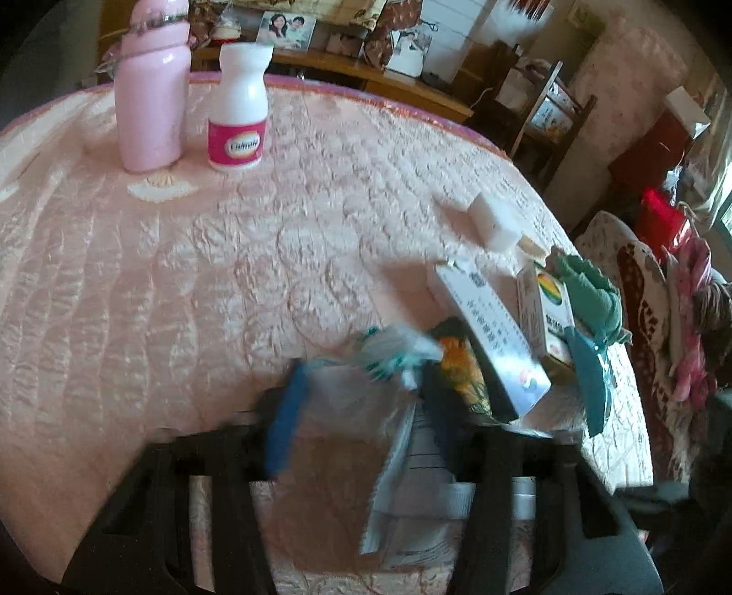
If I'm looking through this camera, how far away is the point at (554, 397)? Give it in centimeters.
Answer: The camera is 17.8 centimeters from the point at (554, 397).
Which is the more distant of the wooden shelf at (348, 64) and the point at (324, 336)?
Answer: The wooden shelf at (348, 64) is the farther one.
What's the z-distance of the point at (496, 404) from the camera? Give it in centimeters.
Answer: Close to 14.3 centimeters.
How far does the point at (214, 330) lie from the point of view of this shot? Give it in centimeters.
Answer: Looks like 13.1 centimeters.
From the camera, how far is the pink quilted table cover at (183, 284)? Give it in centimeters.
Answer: Roughly 13.7 centimeters.
